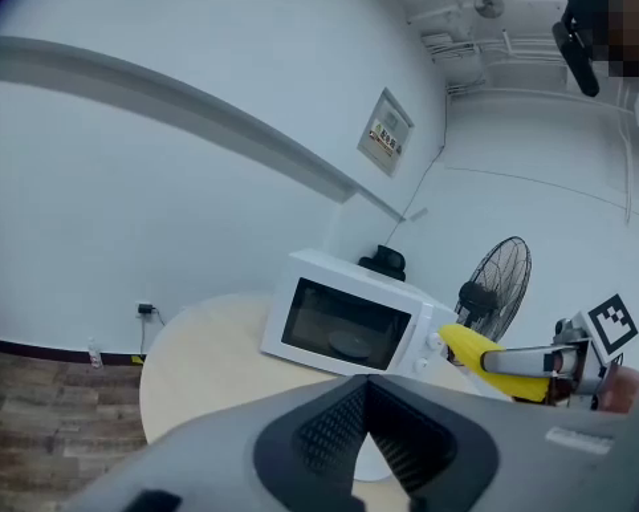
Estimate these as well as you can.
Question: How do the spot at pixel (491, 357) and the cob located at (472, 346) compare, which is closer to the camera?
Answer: The spot at pixel (491, 357).

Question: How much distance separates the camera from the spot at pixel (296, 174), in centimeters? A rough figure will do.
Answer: Approx. 126 cm.

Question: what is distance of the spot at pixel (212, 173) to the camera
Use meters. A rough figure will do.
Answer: Approx. 1.00 m.

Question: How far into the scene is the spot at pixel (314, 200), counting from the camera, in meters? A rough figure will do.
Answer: Approx. 1.38 m.

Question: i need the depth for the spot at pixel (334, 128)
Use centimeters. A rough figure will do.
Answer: Approx. 112 cm.

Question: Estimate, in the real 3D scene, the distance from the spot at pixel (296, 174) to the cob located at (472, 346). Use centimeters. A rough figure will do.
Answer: Approx. 129 cm.

